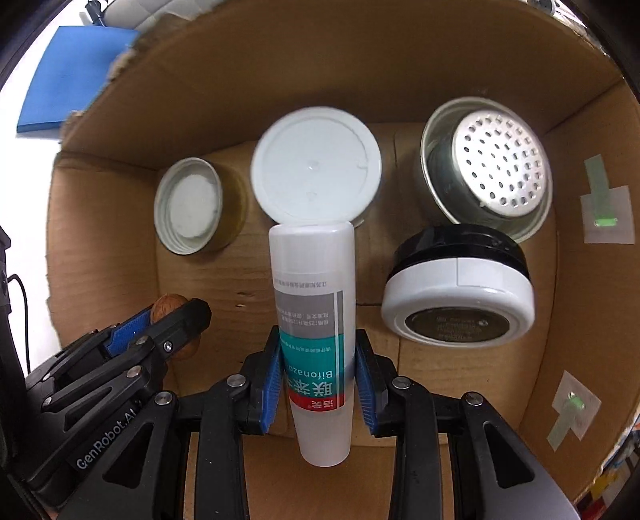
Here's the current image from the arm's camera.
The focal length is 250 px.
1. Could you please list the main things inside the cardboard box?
Bottle, jars, shaker, white lid, brown round object
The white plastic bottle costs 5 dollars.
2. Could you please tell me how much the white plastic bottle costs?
5 dollars
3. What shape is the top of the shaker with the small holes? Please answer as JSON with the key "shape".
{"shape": "round"}
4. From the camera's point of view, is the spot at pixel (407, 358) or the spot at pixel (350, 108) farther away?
spot at pixel (407, 358)
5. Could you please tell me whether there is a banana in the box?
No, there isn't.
